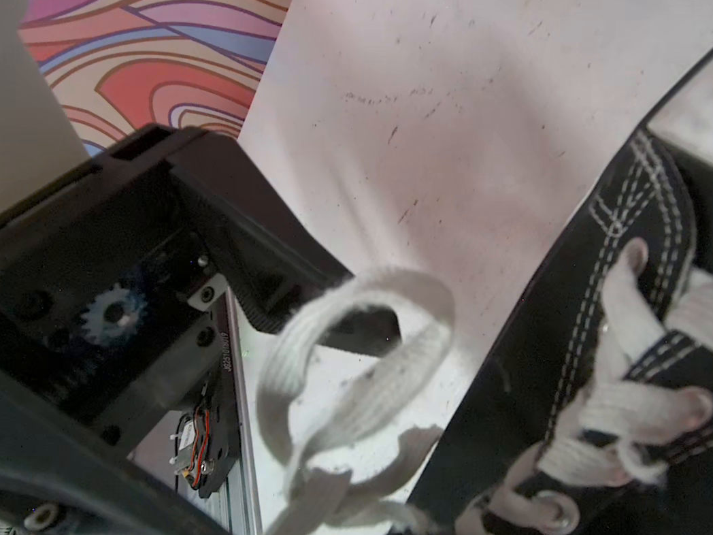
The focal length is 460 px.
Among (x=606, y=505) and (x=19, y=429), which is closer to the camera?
(x=606, y=505)

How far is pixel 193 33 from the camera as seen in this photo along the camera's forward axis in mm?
579

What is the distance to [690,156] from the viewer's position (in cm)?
9.0

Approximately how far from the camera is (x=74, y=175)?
149 millimetres

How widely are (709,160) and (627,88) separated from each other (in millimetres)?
73

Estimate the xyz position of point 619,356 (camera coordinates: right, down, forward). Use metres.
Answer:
(0.055, 0.017, 0.088)

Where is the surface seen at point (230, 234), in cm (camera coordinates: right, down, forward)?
(-3.8, -0.9, 15.1)

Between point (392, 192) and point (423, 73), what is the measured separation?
2.56 inches

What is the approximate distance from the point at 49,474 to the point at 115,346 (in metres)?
0.05

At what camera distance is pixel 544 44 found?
18.6 cm

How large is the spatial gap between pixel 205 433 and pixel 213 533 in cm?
32.1

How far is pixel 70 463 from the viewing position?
11.0 cm

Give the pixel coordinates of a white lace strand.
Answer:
(293,497)

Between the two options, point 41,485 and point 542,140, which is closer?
point 41,485

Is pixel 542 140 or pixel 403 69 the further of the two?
pixel 403 69

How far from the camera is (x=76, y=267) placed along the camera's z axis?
136 mm

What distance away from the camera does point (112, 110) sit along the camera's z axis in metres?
0.61

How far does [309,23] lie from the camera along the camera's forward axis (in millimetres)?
462
